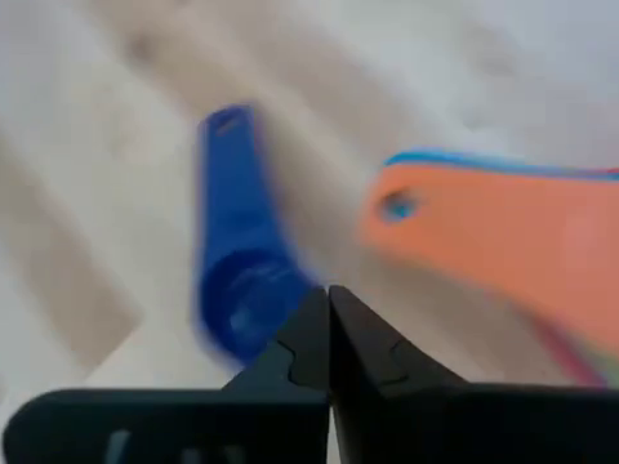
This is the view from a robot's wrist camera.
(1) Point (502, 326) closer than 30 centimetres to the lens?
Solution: yes
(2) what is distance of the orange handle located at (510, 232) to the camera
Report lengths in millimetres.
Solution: 123 millimetres
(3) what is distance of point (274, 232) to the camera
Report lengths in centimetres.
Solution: 17.7 centimetres
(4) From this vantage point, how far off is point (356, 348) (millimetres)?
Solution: 72 millimetres
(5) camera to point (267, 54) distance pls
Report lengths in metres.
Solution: 0.212 metres
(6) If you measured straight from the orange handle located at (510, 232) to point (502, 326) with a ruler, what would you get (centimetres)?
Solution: 6.7 centimetres
